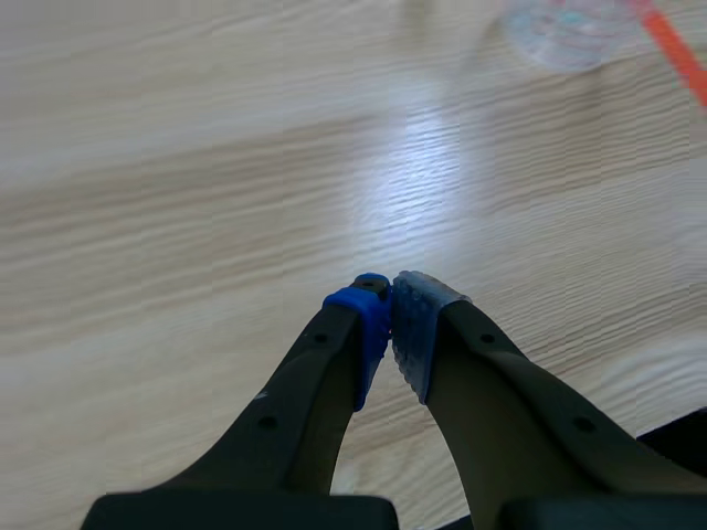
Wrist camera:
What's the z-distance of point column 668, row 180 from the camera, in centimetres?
The depth is 25.2 centimetres.
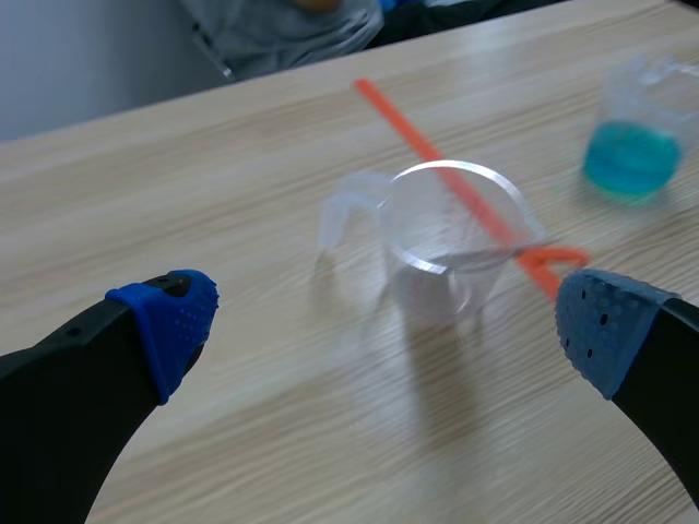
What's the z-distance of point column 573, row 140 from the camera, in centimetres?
The depth is 44.5 centimetres.
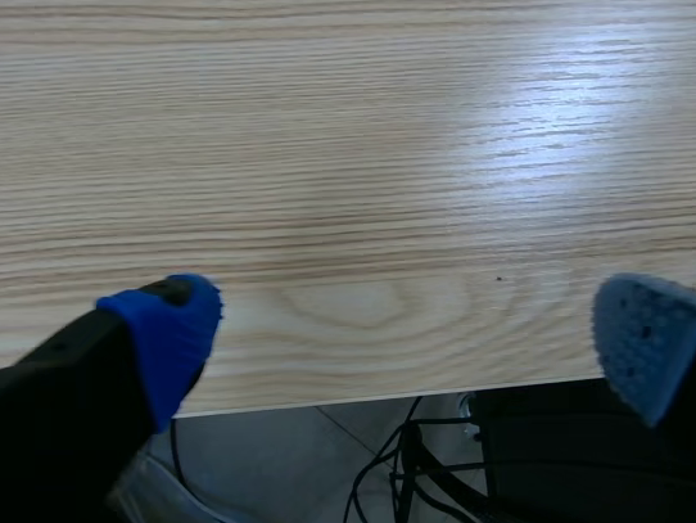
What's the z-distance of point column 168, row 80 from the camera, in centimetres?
The depth is 17.0 centimetres.
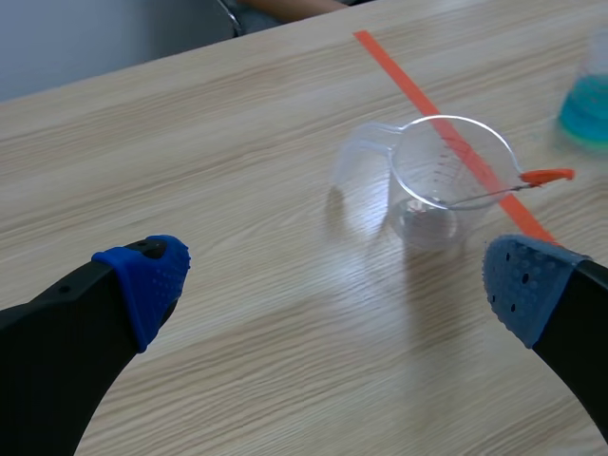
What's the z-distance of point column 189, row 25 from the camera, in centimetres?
The depth is 90.8 centimetres.
